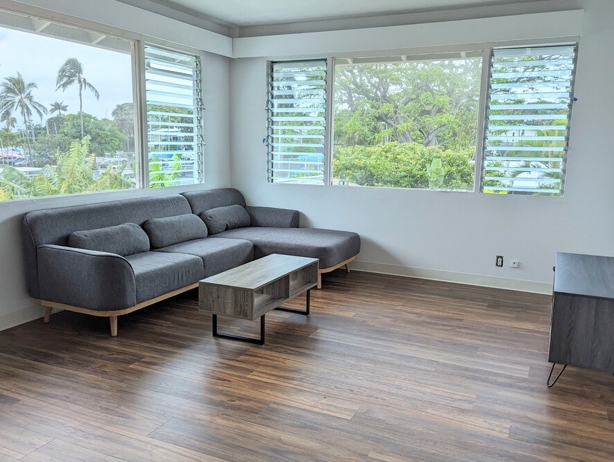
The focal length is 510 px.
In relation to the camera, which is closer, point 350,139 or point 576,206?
point 576,206

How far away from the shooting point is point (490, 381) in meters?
3.00

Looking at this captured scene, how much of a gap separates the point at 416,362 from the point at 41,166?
3141 millimetres

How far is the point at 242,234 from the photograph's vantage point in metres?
5.24

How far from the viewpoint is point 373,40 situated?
5.11 metres

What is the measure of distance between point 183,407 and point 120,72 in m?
3.25

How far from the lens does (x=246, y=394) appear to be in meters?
2.78

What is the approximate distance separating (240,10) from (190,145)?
57.3 inches

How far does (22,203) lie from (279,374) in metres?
2.31

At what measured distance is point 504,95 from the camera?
15.7ft

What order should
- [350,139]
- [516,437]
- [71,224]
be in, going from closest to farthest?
[516,437], [71,224], [350,139]

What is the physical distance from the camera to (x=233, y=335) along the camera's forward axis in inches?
142

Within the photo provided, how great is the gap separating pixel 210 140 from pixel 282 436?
13.2 ft

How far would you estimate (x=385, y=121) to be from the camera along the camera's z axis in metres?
5.38

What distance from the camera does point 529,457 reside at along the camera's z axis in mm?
2260

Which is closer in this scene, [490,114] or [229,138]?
[490,114]

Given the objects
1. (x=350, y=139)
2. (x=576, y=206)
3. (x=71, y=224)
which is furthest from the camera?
(x=350, y=139)

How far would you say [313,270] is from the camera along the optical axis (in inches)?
167

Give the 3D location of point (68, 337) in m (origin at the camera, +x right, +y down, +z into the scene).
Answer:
(-1.67, 0.75, 3.57)

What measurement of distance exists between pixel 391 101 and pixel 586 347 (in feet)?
10.8

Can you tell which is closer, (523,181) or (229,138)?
(523,181)

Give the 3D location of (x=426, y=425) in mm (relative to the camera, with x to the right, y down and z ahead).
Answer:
(583, 947, 2512)

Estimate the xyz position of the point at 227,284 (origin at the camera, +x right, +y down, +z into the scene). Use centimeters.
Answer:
(-53, 36, 340)
